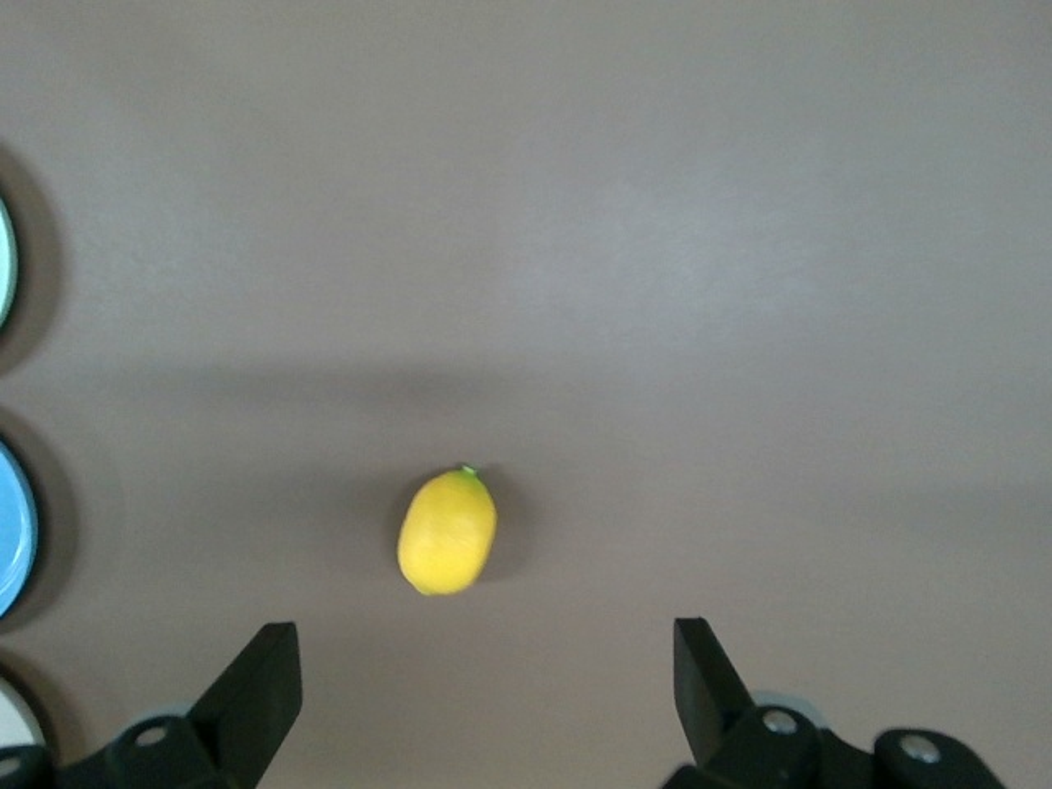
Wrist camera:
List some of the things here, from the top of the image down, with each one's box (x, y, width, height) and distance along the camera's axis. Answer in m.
blue plate: [0, 199, 18, 125]; 0.447 m
blue plate: [0, 442, 38, 174]; 0.473 m
yellow lemon: [398, 467, 98, 128]; 0.418 m

